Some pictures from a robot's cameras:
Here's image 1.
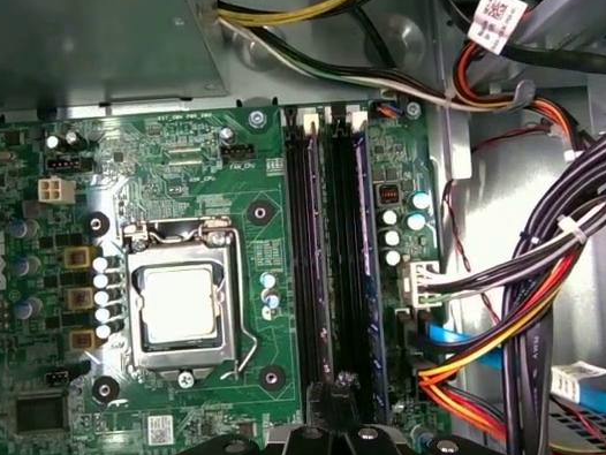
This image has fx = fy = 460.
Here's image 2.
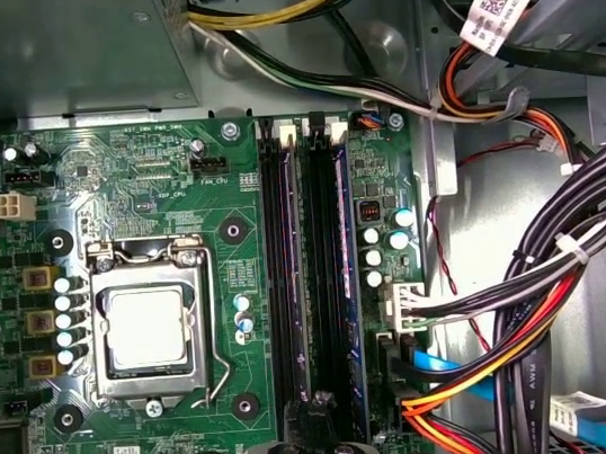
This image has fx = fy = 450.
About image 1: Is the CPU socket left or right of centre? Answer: left
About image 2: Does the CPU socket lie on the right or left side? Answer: left
